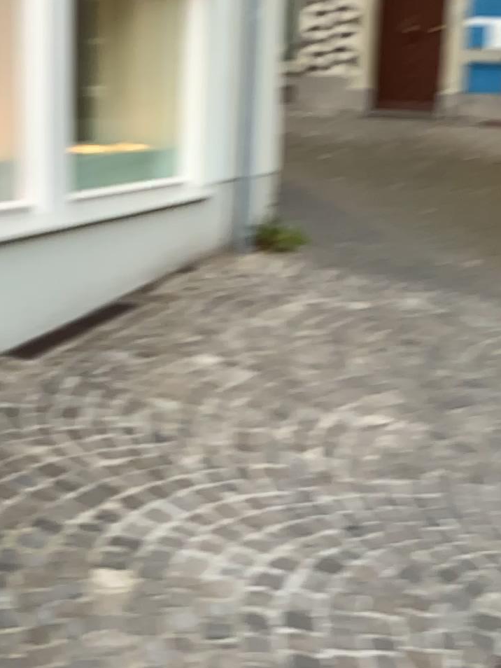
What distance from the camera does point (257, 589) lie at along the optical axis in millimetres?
2883

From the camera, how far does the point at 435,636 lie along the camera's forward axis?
2753 mm

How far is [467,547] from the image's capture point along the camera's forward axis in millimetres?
3235

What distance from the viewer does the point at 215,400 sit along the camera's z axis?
417 cm

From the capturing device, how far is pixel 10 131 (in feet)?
15.5

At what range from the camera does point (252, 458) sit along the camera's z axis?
371cm

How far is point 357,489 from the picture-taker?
355 cm

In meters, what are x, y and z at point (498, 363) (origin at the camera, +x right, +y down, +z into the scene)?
(1.09, 0.13, 4.85)

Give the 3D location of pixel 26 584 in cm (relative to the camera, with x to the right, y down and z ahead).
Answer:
(-57, 63, 279)

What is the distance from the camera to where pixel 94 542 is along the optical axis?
9.98 ft

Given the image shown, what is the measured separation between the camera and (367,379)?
14.9 feet

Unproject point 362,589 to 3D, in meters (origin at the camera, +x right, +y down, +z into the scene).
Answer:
(0.30, 0.68, 2.94)
